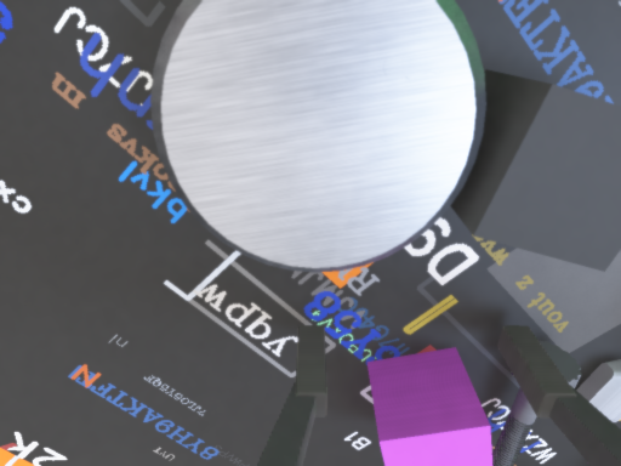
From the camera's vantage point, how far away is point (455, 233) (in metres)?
0.151

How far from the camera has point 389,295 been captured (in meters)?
0.164

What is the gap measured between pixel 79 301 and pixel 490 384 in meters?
0.184

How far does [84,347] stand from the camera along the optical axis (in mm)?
178

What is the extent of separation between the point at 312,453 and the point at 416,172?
0.168m

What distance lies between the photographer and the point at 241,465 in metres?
0.213

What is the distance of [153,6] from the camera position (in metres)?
0.119

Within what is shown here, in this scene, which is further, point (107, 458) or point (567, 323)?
point (107, 458)

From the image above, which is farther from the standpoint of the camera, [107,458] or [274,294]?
[107,458]

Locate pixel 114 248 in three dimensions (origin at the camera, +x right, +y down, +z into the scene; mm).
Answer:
(-76, 6, 156)

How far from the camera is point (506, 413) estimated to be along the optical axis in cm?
19.3

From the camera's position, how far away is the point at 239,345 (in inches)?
6.95

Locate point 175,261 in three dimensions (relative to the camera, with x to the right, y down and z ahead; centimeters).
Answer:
(-5.3, 1.1, 15.8)

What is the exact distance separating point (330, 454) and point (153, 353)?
0.344 ft

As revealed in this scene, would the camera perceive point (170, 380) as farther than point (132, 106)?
Yes

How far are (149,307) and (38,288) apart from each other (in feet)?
0.148

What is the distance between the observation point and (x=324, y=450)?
207mm
